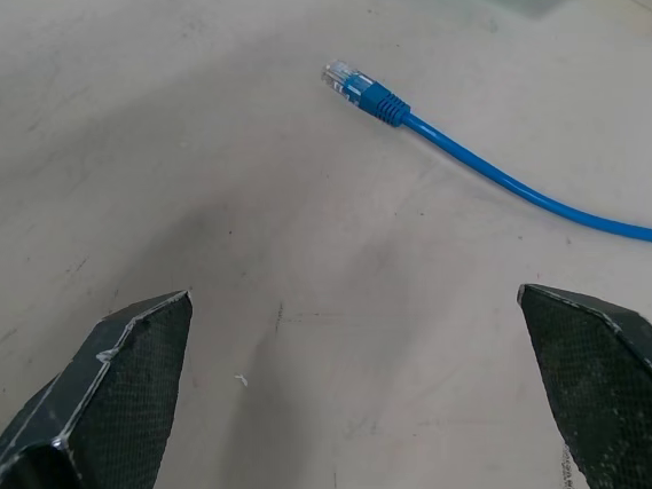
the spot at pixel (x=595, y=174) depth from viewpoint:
19 centimeters
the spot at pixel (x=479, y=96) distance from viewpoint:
20 centimeters
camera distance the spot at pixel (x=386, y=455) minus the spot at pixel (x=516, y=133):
-7 centimeters
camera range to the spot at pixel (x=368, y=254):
15 centimeters
